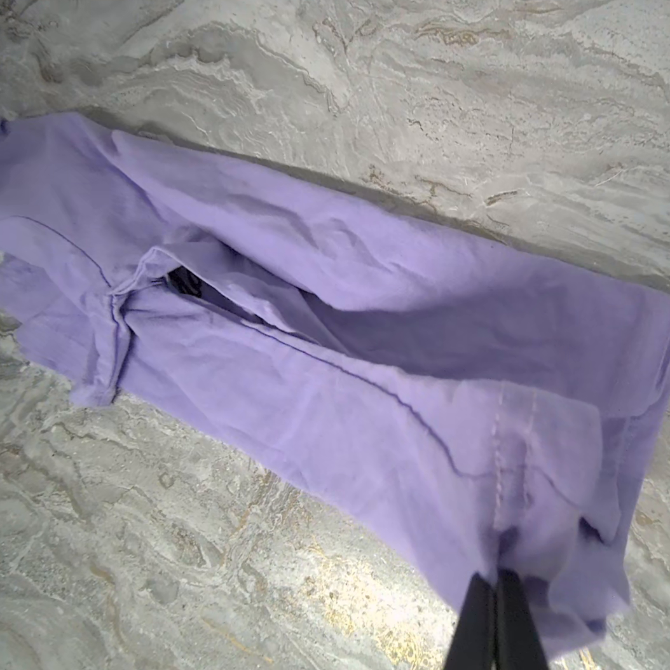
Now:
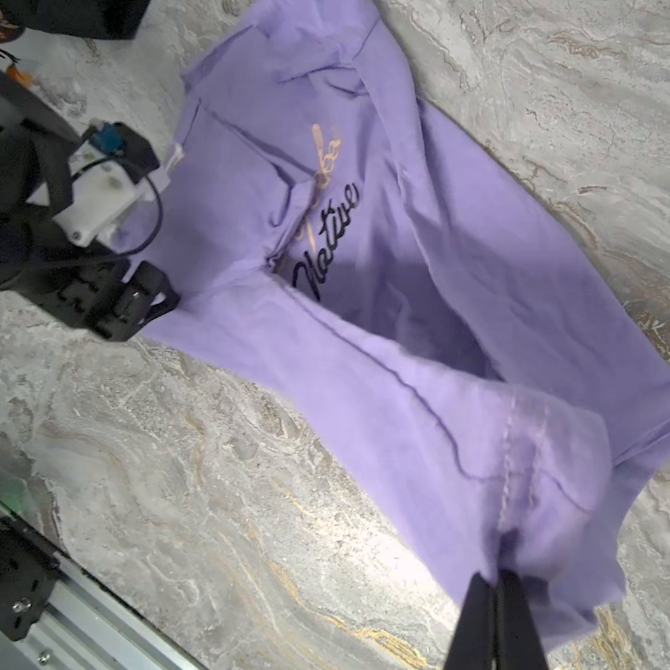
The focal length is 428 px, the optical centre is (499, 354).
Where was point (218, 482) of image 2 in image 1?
[141, 637]
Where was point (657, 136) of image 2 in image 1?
[562, 119]
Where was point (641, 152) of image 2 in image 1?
[547, 142]
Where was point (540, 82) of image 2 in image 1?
[417, 85]
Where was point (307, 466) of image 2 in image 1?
[240, 596]
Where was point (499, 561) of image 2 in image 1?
on the gripper
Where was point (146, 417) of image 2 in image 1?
[45, 578]
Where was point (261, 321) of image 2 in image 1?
moved
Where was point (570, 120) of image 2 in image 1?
[460, 122]
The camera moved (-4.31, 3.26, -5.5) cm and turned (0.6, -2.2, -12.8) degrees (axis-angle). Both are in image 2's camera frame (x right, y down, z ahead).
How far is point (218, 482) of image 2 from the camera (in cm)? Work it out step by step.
Same point in image 1: (141, 637)
Lens distortion: small, but non-square pixels can throw off triangulation
Depth ≈ 39.3 cm
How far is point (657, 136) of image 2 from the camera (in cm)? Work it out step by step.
Same point in image 1: (562, 119)
Lens distortion: small, but non-square pixels can throw off triangulation
Depth ≈ 35.5 cm
